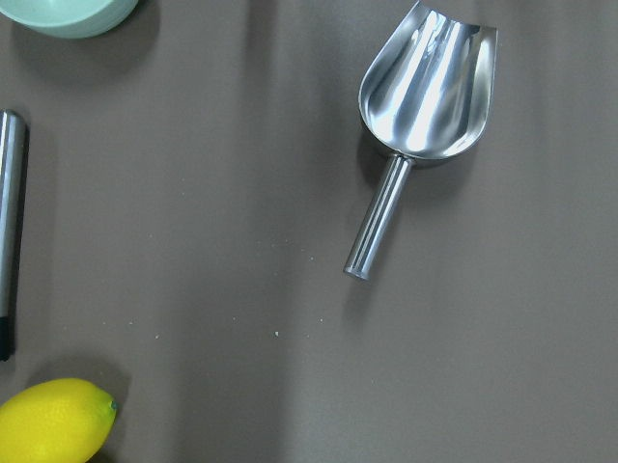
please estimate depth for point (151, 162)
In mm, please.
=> It's about 378 mm away.
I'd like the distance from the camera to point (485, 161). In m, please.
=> Roughly 0.364 m from the viewpoint.
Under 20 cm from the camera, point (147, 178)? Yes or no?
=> No.
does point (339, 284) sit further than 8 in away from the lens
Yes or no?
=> Yes.
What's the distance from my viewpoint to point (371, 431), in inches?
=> Maybe 13.6 in.
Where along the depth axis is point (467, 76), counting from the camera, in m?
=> Its depth is about 0.350 m.
